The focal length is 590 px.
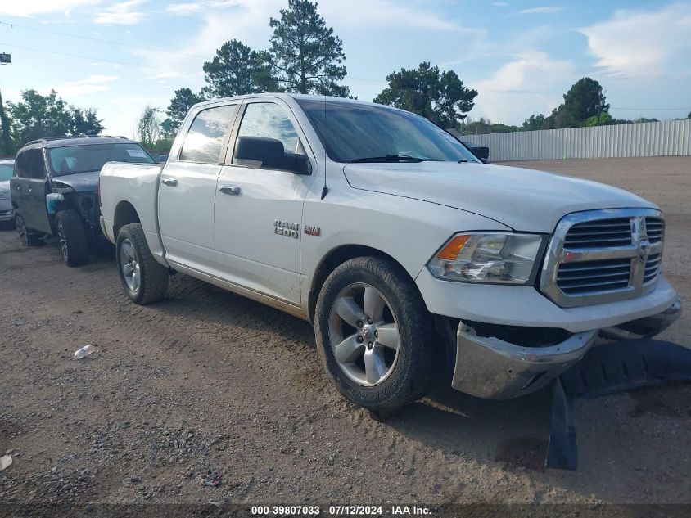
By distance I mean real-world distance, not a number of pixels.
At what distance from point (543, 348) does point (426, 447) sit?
0.86 meters

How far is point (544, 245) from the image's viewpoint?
2835 mm

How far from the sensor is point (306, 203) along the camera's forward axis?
12.5ft

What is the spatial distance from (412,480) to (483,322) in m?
0.84

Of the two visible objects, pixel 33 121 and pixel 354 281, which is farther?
pixel 33 121

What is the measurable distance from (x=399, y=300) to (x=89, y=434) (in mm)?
1921

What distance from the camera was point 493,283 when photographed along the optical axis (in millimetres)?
2868

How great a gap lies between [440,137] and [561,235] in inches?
88.7

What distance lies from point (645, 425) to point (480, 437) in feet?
3.01

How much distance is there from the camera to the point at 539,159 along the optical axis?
47.8m

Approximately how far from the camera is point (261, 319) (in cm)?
546

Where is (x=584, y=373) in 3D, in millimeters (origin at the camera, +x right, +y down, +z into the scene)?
(1361, 654, 3382)

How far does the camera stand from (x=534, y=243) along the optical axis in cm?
284

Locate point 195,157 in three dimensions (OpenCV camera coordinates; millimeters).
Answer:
(-1309, -884, 5163)

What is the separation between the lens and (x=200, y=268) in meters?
5.00

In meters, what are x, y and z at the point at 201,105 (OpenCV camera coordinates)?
(-1.32, -1.41, 5.46)

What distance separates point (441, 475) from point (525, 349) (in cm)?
75

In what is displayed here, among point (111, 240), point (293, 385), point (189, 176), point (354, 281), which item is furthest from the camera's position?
point (111, 240)

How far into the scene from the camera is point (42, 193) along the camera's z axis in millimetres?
8926

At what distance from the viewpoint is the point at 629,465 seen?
9.56 feet

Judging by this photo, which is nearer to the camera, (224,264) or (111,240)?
(224,264)

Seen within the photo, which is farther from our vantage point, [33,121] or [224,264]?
[33,121]

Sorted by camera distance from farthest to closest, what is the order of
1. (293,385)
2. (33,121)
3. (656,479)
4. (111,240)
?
(33,121) → (111,240) → (293,385) → (656,479)
